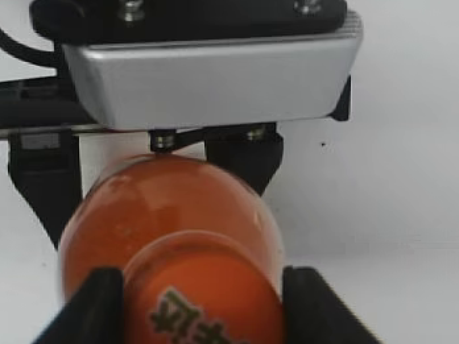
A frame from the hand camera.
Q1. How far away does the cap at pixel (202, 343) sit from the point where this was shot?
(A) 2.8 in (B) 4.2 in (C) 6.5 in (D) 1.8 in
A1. B

